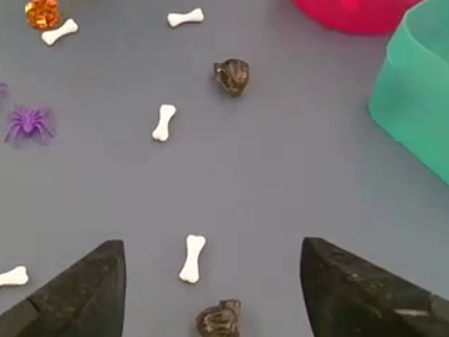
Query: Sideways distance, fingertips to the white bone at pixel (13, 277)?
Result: 0.087 metres to the left
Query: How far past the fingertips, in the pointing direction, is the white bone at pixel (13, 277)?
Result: roughly 0.098 metres
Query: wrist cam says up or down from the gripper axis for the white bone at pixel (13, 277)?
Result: down
